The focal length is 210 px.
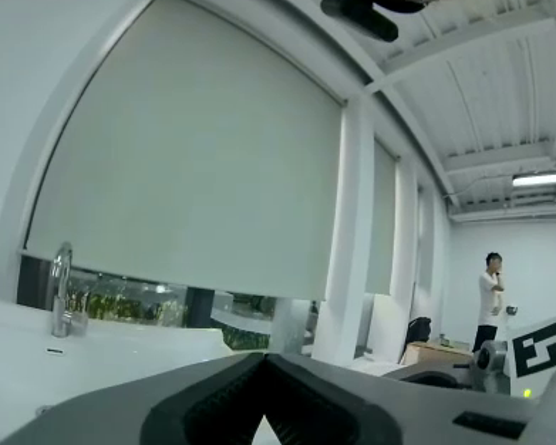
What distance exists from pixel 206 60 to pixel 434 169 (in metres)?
3.03

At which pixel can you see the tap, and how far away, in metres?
(63, 289), 0.379 metres

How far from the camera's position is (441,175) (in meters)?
2.60

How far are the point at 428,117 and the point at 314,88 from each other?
4.656 feet

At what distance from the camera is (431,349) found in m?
1.38

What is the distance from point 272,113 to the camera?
3.938 ft

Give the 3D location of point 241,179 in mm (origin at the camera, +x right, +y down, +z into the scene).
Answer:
(-176, -208, 1026)

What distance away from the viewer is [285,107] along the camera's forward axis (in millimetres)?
1272

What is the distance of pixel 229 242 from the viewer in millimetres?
954

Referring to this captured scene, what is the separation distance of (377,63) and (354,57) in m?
0.29

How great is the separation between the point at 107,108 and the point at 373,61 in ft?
5.73

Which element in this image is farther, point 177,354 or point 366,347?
point 366,347

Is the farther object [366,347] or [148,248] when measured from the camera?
[366,347]

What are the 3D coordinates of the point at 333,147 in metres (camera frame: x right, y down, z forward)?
(0.404, -0.551, 1.536)

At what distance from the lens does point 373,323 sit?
1966mm

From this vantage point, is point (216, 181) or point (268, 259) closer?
point (216, 181)

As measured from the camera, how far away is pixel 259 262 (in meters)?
1.04

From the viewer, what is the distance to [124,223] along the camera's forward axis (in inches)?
27.15
